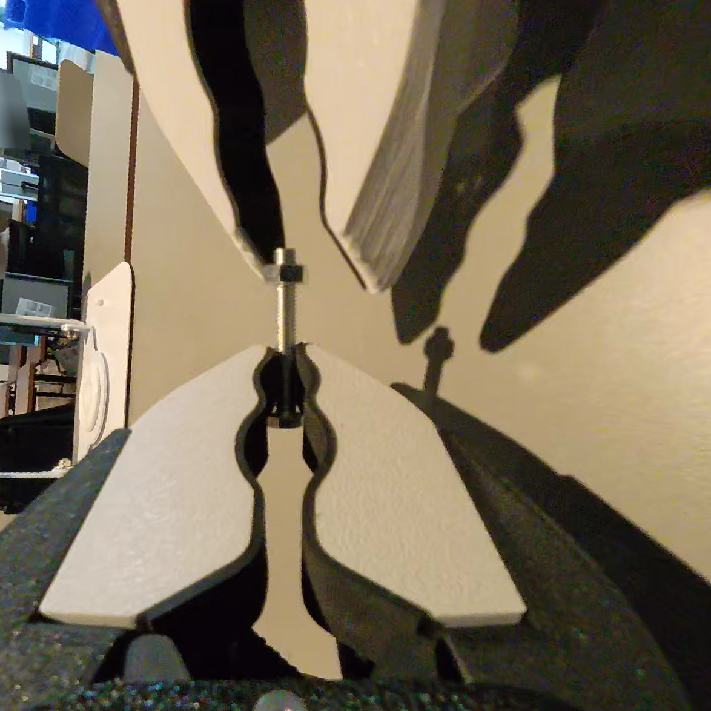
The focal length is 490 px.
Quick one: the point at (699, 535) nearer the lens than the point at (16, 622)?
No
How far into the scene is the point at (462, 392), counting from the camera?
14.3 centimeters
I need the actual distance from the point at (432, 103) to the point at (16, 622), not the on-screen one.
9.8 centimeters
